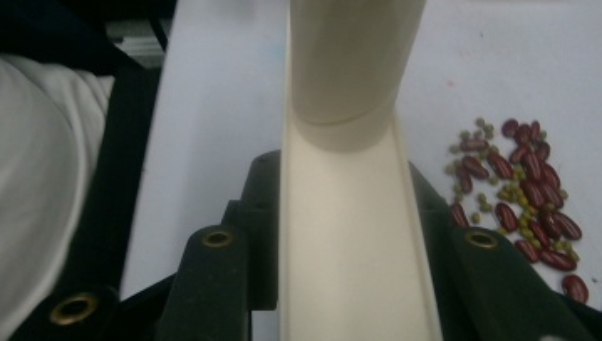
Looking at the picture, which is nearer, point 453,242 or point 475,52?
point 453,242

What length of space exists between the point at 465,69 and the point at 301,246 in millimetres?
211

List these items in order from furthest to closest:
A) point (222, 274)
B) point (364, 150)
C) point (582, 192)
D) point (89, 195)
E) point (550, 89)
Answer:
point (550, 89), point (89, 195), point (582, 192), point (364, 150), point (222, 274)

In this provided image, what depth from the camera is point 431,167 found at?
192mm

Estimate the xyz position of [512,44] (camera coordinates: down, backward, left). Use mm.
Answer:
(-89, -256, -149)

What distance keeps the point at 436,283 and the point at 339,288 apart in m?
0.020

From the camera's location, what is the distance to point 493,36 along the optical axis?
26.1cm

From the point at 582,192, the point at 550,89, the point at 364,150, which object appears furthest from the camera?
the point at 550,89

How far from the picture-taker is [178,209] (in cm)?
17.4

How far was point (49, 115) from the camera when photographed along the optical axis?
8.77 inches

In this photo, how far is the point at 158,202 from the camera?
176 millimetres

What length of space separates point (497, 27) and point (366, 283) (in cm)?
26.8

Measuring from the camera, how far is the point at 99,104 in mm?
257

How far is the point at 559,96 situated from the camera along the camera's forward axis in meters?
0.226

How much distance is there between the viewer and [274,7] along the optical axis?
275mm

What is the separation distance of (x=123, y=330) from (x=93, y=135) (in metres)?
0.210

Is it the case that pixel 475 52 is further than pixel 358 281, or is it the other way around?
pixel 475 52

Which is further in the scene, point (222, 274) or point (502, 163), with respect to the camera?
point (502, 163)

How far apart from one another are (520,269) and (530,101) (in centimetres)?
19.8

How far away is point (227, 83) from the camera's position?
0.225 metres

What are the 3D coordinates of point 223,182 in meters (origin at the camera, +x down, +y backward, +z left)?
(0.006, -0.183, 0.039)

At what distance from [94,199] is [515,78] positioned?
0.884 ft

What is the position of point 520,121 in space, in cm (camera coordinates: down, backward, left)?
(-2.8, -21.3, -12.9)
